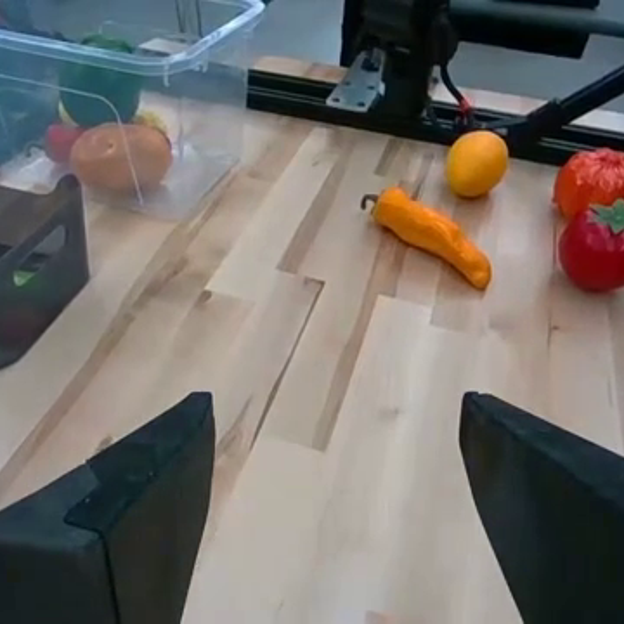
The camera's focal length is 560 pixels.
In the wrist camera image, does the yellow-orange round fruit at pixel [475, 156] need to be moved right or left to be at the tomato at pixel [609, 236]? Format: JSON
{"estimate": "right"}
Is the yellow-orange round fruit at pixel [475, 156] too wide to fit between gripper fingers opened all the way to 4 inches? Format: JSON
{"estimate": false}
